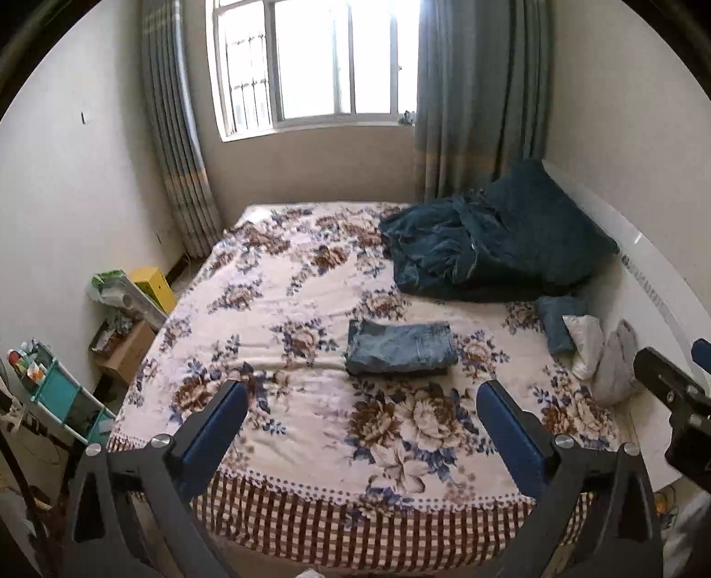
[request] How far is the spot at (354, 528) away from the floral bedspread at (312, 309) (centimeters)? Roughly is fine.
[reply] 74 cm or so.
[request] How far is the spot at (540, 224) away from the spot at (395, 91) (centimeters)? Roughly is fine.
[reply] 125 cm or so.
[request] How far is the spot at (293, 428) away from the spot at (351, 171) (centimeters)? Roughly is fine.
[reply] 158 cm or so.
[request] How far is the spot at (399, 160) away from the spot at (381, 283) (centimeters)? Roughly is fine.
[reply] 100 cm or so.
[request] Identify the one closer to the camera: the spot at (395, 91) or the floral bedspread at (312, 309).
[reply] The floral bedspread at (312, 309) sits closer.
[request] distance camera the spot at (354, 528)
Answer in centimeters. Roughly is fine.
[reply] Close to 46 cm.
